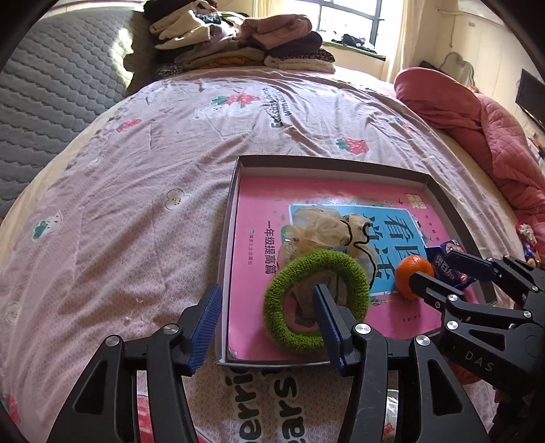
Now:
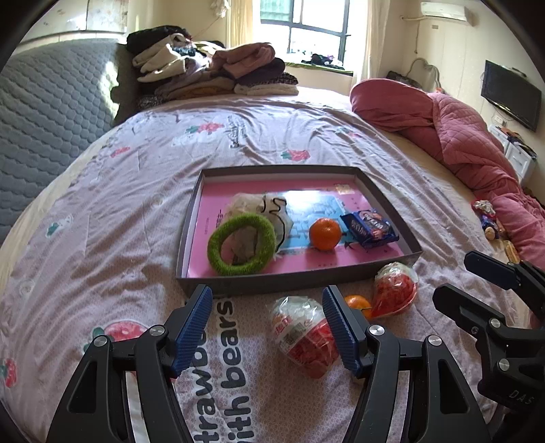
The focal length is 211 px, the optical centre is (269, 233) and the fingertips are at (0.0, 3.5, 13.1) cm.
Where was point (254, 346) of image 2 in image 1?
[324, 435]
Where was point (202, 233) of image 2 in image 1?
[245, 261]
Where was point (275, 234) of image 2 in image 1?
[368, 288]
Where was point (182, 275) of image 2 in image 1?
[223, 350]
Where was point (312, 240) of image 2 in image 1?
[397, 283]
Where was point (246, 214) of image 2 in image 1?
[326, 250]
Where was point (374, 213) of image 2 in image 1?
[457, 247]
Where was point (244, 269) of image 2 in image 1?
[318, 342]
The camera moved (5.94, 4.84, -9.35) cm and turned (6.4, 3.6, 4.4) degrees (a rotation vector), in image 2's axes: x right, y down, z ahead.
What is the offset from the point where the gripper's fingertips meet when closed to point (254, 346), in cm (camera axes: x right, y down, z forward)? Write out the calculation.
Same point in image 1: (324, 435)
Lens distortion: too large to triangulate
Depth by eye: about 17.4 cm
Right of the camera: about -1.4 cm
Down from the camera: about 10.3 cm
Offset = (right, down, depth) - fingertips = (-1.4, 10.3, 17.4) - (0.0, 3.5, 13.1) = (-1.4, 6.8, 4.3) cm
Between the fingers? no
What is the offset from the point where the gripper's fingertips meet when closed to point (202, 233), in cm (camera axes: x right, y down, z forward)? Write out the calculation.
Same point in image 1: (245, 261)
Lens distortion: small
Corrected for the turn = (245, 261) rotated by (-6.4, -3.6, -4.4) degrees = (234, 288)
Parallax in y = 288 - 233 = 55 px
Pixels from centre = 288 - 233 = 55 px
Depth = (focal length * move down - pixels from centre * move ahead) / parallax = (211 * 4.84 - 55 * (-9.35)) / 55 = (1021.24 - (-514.25)) / 55 = 1535.49 / 55 = 27.9 cm
Right of the camera: about -9.1 cm
Down from the camera: about -0.1 cm
Offset = (right, down, depth) - fingertips = (-9.1, -0.1, 27.9) - (0.0, 3.5, 13.1) = (-9.1, -3.6, 14.8) cm
Between the fingers? no
